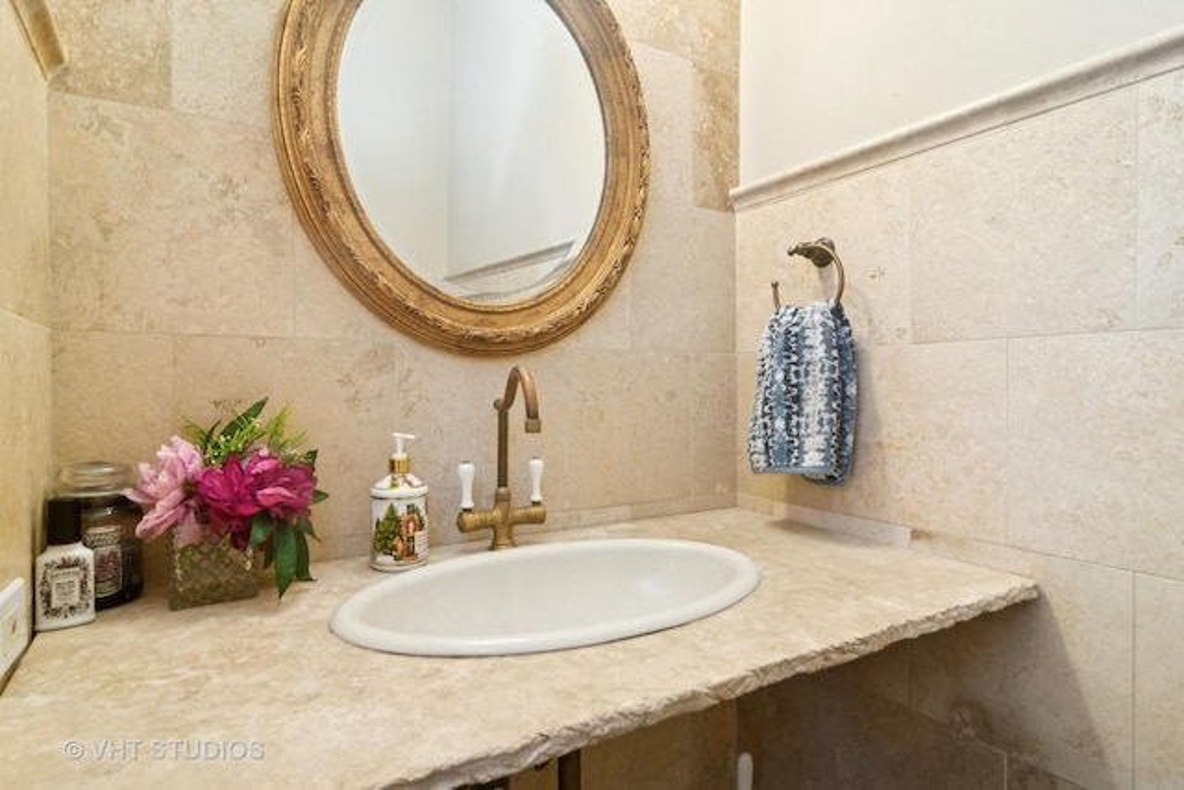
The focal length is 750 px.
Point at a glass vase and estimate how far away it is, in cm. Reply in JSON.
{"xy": [209, 572], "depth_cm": 95.9}
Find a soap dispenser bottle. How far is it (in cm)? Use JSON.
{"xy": [398, 515], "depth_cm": 109.0}
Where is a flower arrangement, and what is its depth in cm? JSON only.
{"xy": [235, 491], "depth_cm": 90.6}
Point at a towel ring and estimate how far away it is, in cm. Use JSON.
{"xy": [818, 259], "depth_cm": 133.4}
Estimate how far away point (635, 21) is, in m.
1.433
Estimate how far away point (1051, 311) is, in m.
1.031
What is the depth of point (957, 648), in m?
1.158
